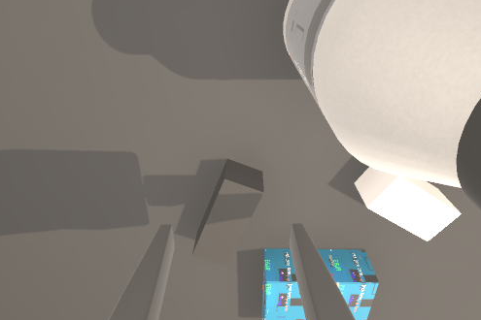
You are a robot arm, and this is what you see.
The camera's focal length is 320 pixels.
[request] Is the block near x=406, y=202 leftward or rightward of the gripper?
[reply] Right.
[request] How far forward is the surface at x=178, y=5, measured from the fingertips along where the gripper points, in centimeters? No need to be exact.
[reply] About 6 cm.
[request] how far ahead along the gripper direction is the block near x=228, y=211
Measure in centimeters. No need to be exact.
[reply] About 3 cm.
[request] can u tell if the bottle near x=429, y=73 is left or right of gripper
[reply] Right.
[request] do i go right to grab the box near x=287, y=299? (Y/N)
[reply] Y.
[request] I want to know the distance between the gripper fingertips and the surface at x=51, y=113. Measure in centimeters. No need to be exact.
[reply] About 13 cm.
